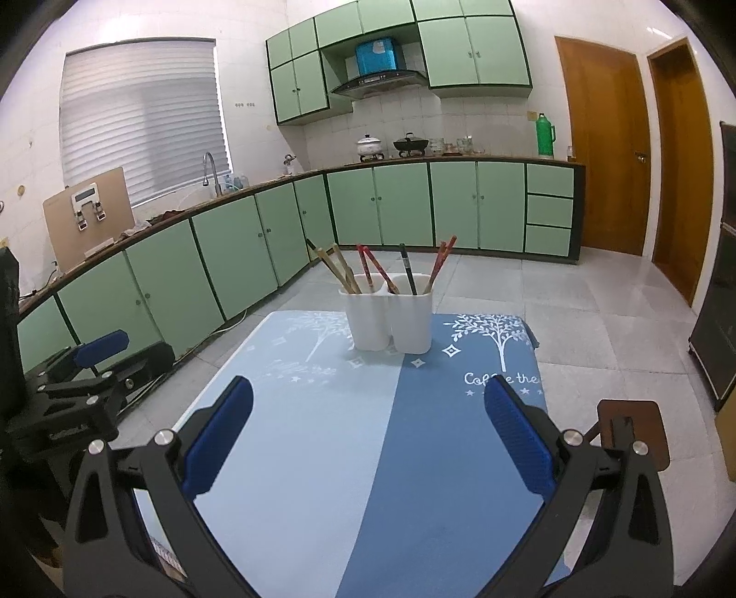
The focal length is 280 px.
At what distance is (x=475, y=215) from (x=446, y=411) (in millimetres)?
1932

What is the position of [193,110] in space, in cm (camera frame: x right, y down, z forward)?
(-141.9, -153.4, 155.1)

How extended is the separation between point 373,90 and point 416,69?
47.9 centimetres

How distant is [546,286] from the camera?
5.167 feet

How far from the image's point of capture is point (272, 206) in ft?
6.031

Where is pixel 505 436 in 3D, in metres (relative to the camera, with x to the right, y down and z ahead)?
(0.052, 0.052, 0.090)

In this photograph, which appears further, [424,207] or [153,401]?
[424,207]

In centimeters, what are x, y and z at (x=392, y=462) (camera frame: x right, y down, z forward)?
(2.9, 20.2, 31.2)

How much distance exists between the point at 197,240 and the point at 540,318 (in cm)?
196.0

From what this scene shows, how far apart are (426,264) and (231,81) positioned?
7.973 feet

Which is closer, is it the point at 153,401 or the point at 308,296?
the point at 153,401

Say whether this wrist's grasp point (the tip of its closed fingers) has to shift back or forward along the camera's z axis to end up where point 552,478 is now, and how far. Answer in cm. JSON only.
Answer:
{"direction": "back", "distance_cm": 7.2}

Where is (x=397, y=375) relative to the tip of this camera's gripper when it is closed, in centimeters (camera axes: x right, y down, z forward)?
(4.5, 8.6, 32.1)

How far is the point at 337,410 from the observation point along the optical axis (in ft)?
1.314

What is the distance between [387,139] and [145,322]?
8.341ft

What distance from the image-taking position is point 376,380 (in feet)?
1.467

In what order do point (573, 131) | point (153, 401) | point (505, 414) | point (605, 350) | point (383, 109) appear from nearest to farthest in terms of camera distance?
point (505, 414), point (605, 350), point (153, 401), point (573, 131), point (383, 109)

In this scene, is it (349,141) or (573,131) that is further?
(349,141)

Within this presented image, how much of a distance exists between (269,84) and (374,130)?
1233 mm

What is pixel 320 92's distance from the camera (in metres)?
2.019

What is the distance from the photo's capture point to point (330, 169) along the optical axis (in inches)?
90.83

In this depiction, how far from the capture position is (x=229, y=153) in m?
1.994

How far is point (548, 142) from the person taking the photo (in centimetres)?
148.4

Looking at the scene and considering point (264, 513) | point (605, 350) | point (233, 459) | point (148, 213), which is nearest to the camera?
point (264, 513)

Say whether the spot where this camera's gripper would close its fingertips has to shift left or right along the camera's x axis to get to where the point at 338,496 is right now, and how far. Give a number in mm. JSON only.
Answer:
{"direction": "left", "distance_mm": 37}

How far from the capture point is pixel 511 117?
1.856m

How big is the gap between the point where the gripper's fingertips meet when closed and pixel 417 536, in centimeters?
23.8
